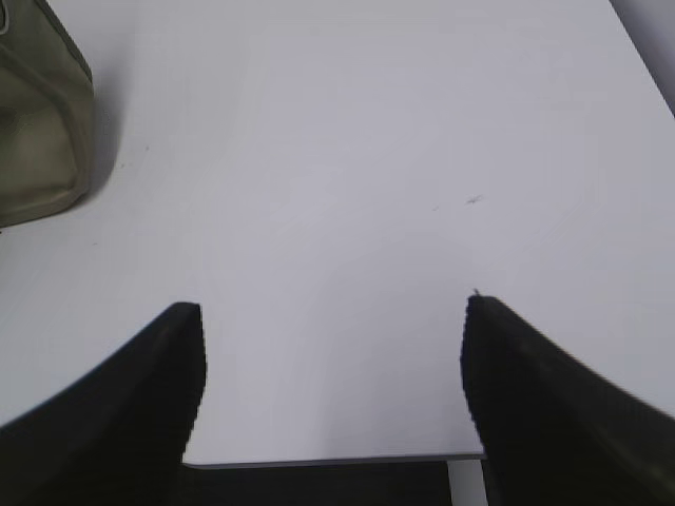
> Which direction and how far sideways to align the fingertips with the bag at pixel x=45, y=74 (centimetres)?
18.4 centimetres to the left
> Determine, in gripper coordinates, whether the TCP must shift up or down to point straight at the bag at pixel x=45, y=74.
up
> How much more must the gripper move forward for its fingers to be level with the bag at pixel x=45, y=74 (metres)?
0.260 metres
